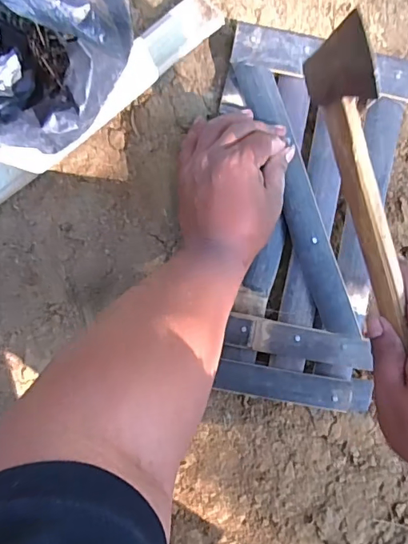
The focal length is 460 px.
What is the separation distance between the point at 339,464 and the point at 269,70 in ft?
1.296

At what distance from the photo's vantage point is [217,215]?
15.13 inches

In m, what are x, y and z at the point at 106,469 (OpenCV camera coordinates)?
(-0.038, 0.080, 0.191)

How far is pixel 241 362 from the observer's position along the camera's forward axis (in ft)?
1.417

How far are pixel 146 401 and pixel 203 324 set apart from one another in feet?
0.256

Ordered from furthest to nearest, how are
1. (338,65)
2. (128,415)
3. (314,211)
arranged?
1. (314,211)
2. (338,65)
3. (128,415)

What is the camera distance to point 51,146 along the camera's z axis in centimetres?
38.2

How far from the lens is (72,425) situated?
20.5 centimetres

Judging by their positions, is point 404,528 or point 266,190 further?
point 404,528

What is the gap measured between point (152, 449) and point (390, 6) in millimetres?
494

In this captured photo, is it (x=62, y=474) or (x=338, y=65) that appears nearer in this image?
(x=62, y=474)

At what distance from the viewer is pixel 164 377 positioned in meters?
0.247

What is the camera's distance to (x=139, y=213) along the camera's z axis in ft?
1.537

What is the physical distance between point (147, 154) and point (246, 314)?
185 millimetres

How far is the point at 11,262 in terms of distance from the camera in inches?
18.37

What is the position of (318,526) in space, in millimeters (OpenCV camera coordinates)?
(116, 259, 447)

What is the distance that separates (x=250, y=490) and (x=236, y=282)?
229 millimetres

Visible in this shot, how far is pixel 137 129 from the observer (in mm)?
471

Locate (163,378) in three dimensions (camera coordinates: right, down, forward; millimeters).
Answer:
(-20, 56, 246)

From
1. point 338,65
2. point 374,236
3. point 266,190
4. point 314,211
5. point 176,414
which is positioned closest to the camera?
point 176,414

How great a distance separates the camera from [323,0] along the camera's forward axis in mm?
479

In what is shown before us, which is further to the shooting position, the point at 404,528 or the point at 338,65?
the point at 404,528

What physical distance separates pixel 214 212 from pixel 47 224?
175mm
